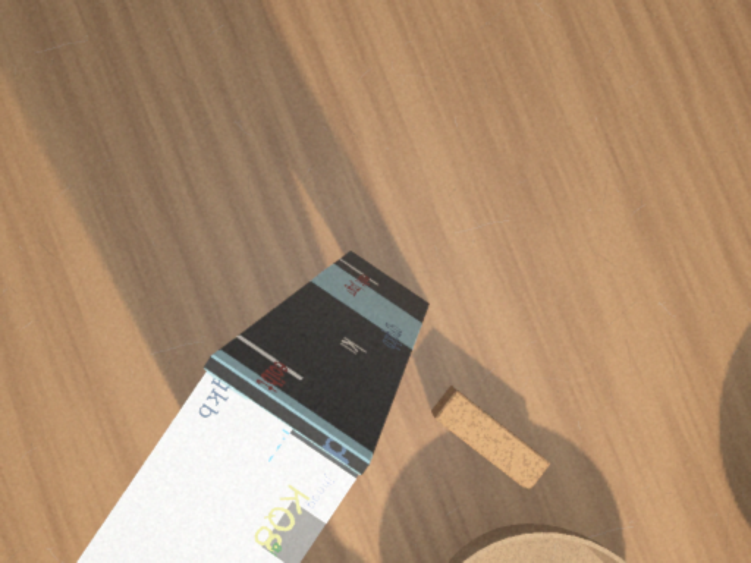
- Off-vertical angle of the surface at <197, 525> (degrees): 90 degrees
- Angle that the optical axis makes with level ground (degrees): 88 degrees
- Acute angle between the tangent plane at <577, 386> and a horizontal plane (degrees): 0 degrees
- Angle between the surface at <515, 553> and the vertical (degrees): 90 degrees
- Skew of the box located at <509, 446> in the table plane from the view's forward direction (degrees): 52 degrees
